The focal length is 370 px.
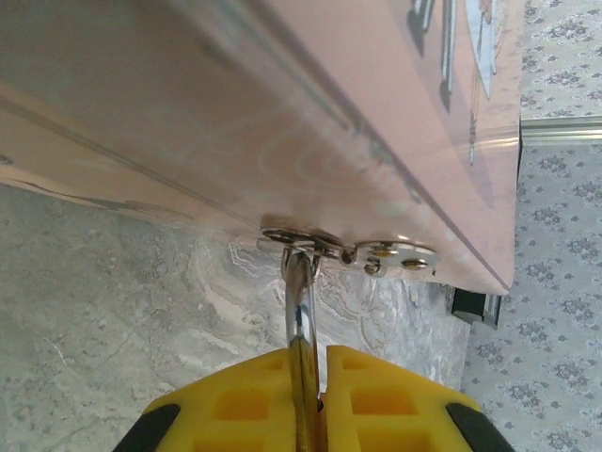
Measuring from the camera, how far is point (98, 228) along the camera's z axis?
0.108m

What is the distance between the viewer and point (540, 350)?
674 mm

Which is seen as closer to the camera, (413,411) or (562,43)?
(413,411)

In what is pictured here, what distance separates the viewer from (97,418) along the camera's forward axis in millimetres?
113

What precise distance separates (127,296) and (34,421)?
0.129ft

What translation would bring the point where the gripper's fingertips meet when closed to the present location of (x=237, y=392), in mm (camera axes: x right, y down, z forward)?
(-14, -4, -23)

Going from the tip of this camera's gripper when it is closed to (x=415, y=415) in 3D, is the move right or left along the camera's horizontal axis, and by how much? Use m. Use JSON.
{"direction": "right", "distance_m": 0.016}

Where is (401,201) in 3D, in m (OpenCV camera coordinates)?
(0.015, -0.004, 0.057)

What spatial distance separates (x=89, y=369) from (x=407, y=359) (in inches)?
12.84

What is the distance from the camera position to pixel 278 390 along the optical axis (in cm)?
6.8

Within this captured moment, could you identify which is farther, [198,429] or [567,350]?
[567,350]

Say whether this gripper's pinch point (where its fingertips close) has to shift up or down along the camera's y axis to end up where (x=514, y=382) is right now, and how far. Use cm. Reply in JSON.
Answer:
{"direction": "down", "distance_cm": 25.5}

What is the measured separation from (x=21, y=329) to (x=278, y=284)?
0.107m

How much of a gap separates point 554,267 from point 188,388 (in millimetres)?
812

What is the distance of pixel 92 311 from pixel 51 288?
0.014 metres

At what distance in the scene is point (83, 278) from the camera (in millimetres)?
106

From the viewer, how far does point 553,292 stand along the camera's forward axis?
2.273ft

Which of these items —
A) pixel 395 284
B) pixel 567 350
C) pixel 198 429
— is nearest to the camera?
pixel 198 429

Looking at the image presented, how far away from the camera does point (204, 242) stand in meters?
0.142

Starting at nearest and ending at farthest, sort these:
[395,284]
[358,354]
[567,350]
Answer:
1. [358,354]
2. [395,284]
3. [567,350]

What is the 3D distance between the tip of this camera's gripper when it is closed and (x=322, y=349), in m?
0.138

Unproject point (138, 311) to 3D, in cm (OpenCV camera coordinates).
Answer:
(-5.5, 2.8, 12.1)

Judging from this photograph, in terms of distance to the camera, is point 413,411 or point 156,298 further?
point 156,298

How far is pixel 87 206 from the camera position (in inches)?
4.10

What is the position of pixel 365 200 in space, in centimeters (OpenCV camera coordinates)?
(0.9, -0.4, 5.6)

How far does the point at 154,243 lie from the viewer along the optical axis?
124mm

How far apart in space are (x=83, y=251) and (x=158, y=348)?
0.147 feet
